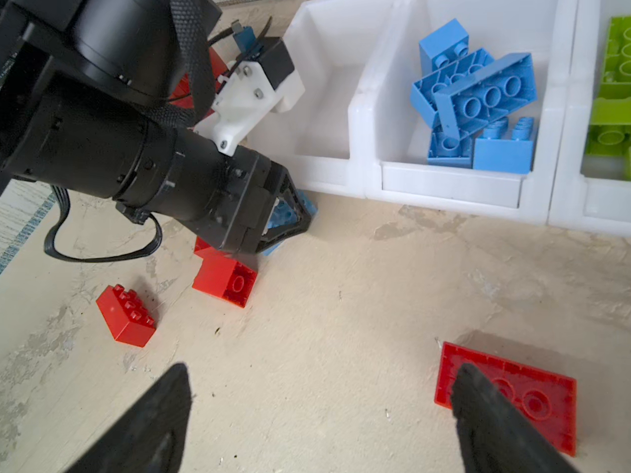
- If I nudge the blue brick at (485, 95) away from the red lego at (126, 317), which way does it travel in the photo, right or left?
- right
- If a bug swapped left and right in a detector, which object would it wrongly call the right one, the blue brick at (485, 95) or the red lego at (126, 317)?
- the red lego
